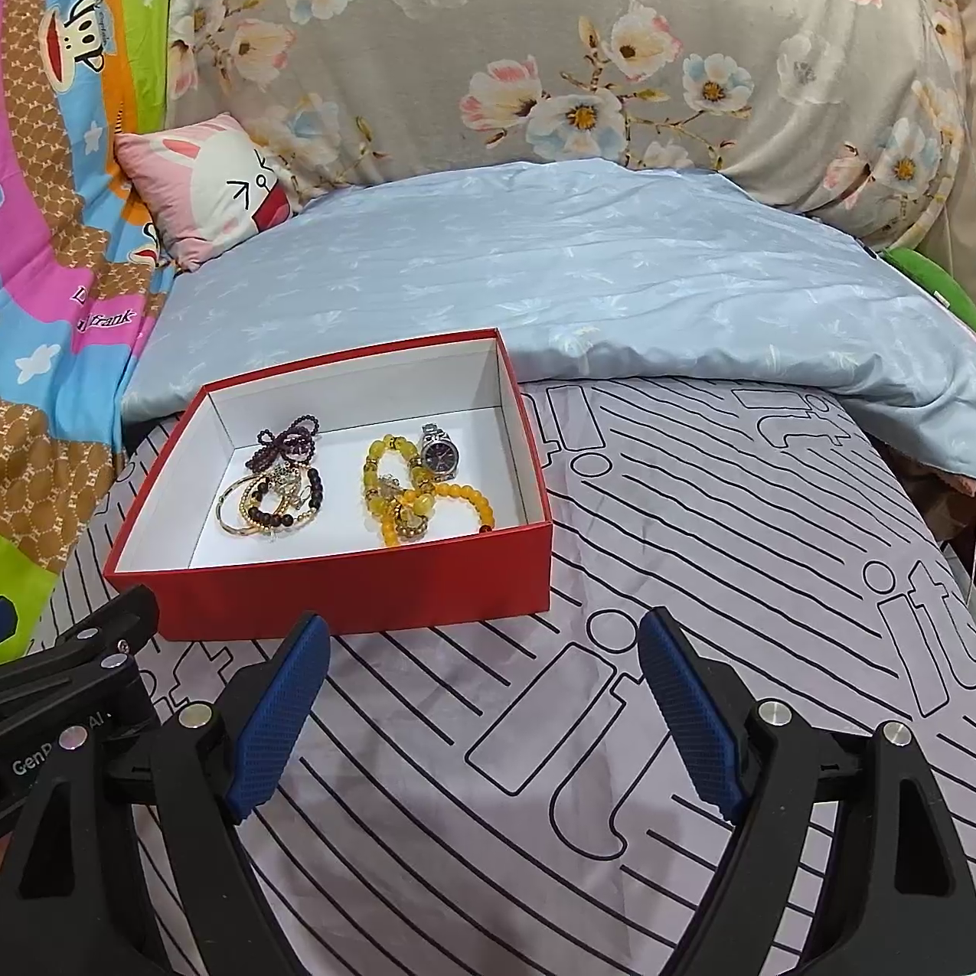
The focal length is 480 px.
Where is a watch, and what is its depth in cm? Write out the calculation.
Location: (440, 455)
Endpoints: (439, 428), (439, 481)
Span in pixels = 481 - 428 = 53 px
Actual span ≈ 3.3 cm
Distance from the camera = focal length · actual span / span in pixels = 480 · 3.3 / 53 = 29.9 cm
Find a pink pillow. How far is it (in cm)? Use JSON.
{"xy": [210, 186], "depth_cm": 64.8}
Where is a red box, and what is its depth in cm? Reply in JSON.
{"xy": [219, 587], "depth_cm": 19.1}
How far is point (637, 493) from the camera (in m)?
0.280
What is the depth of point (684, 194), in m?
0.758
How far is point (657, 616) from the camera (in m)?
0.100
